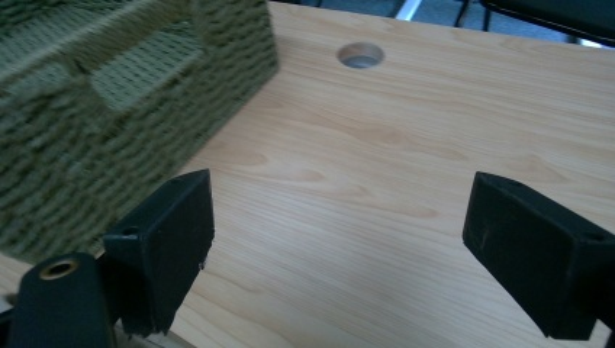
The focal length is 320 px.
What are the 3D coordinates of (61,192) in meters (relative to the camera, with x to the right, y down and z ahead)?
(-0.142, 0.010, 0.181)

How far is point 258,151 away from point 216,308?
12.2 centimetres

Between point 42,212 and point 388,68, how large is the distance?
0.967 feet

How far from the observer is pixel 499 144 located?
0.242 meters

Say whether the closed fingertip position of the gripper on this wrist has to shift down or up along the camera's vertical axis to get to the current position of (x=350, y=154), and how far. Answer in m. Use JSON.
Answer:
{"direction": "up", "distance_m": 0.024}

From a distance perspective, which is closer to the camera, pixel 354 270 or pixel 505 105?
pixel 354 270

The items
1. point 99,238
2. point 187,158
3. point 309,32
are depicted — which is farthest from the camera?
point 309,32

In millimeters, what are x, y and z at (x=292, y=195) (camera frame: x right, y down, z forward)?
(-10, 15, 231)

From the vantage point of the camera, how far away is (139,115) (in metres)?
0.207

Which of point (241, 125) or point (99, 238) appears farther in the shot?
point (241, 125)

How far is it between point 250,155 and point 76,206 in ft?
0.396

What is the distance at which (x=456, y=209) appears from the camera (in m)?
0.212

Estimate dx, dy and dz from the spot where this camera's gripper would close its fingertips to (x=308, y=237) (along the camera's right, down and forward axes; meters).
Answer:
(-0.008, 0.034, 0.100)

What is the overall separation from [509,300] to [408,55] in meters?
0.243

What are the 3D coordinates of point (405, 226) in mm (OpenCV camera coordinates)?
(66, 34, 208)

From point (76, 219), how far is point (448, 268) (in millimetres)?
233

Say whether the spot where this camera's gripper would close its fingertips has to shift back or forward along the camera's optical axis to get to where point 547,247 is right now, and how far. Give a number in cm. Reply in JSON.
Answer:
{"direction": "back", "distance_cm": 4.6}

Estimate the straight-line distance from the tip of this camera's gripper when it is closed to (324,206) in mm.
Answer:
112

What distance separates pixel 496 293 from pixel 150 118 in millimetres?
245

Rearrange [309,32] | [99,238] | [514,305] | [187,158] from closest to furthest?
[514,305]
[99,238]
[187,158]
[309,32]

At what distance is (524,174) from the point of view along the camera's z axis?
225 millimetres

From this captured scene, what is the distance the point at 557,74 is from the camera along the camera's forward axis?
0.292 metres

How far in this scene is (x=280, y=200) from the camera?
23.0 centimetres

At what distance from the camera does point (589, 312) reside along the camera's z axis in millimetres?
64

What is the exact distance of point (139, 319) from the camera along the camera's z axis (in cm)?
6.6

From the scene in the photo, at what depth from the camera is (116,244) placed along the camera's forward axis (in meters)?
0.061
